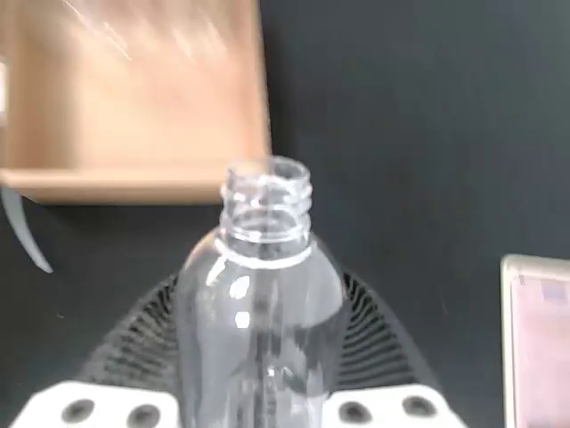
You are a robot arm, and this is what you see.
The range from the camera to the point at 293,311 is 0.097 m.
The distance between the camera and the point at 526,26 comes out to 0.382 m.
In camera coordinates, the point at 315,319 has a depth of 0.098 m.
